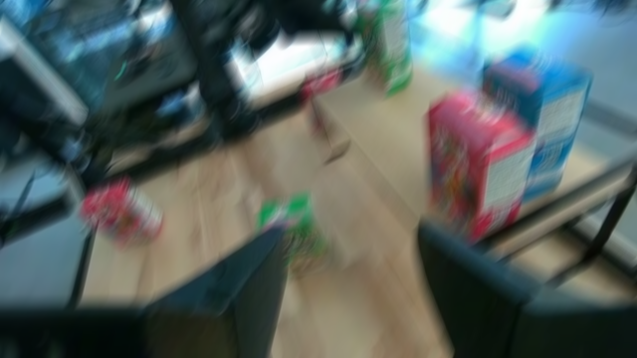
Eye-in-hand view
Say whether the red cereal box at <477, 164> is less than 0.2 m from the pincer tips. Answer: Yes
